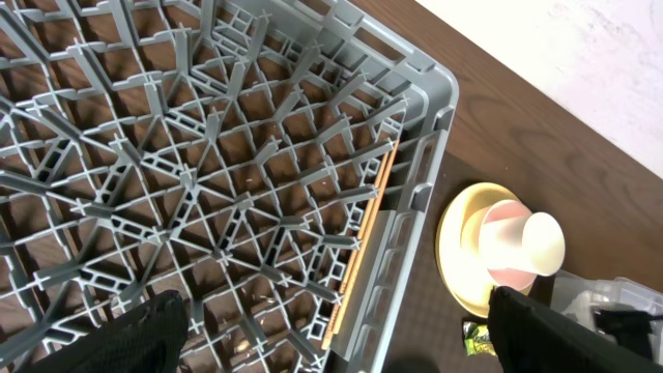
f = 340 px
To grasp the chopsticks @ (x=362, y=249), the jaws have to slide right.
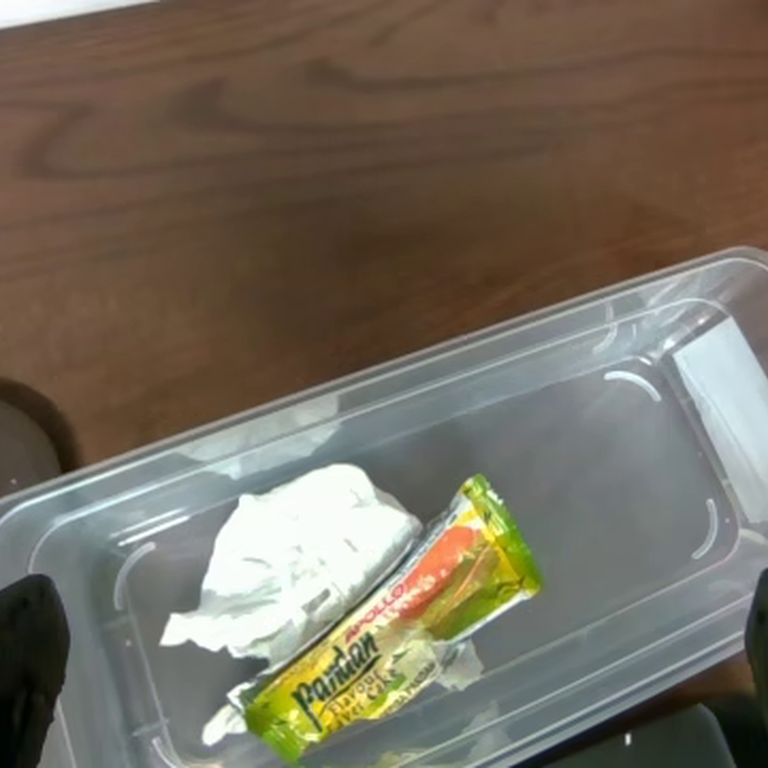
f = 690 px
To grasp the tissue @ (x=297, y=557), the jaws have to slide left.
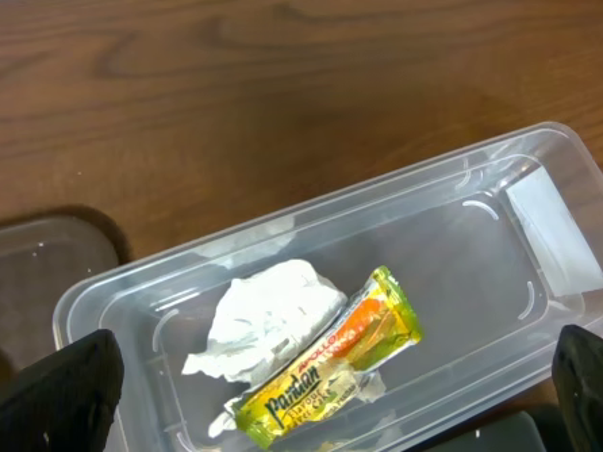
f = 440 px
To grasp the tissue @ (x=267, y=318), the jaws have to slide left.
